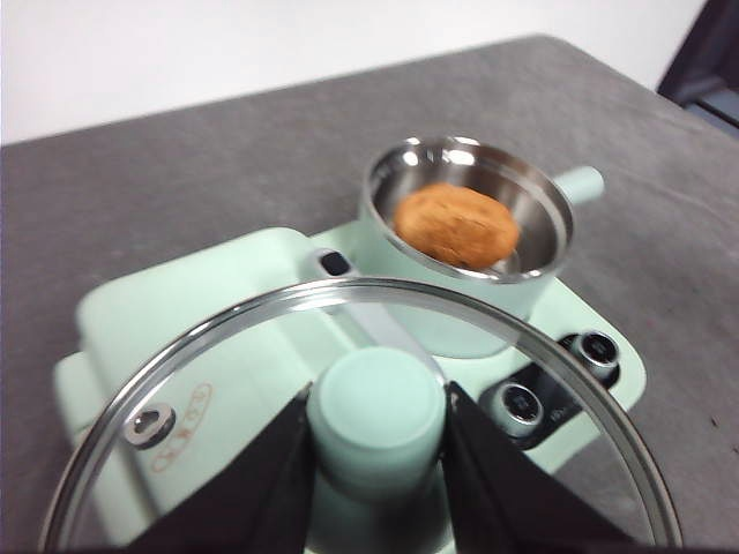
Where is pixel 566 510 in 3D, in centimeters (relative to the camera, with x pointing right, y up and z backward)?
(2.6, -3.2, -7.3)

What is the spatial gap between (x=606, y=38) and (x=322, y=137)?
31.78 inches

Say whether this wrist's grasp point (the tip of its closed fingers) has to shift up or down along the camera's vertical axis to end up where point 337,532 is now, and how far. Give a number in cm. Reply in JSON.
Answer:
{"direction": "down", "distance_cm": 2.4}

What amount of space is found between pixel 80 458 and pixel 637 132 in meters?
0.831

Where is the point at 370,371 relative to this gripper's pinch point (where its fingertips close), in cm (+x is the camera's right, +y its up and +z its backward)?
(-0.3, 0.9, 0.8)

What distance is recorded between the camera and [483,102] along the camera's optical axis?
771mm

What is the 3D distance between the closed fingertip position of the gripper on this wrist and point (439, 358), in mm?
266

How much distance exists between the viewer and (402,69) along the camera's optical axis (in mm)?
800

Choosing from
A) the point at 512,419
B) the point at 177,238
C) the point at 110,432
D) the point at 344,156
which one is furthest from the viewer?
the point at 344,156

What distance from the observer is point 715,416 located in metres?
0.459

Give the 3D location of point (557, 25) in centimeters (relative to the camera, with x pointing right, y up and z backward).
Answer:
(33.6, 47.3, -99.1)

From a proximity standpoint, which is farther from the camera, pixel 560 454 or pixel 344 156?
pixel 344 156

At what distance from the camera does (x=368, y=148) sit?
2.131 feet

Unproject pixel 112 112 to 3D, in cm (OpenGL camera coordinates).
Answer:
(-30.3, 18.9, -60.2)

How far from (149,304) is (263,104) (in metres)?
0.410

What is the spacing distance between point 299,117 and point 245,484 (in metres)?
0.642

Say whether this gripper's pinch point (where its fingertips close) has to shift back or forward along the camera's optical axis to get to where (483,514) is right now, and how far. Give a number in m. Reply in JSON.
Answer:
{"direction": "back", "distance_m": 0.044}

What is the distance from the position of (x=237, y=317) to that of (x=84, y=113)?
0.528m

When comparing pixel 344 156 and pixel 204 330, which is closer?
pixel 204 330

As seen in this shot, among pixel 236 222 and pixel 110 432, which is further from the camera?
pixel 236 222

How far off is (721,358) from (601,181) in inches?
8.36

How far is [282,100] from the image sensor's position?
2.267 feet

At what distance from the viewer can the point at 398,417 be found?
10.5 cm

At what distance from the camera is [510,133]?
72.5 centimetres

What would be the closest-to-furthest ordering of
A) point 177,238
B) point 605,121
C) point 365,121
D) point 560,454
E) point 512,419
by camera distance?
point 512,419, point 560,454, point 177,238, point 365,121, point 605,121

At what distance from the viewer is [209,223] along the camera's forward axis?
0.521 meters

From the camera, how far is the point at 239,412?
0.292 metres
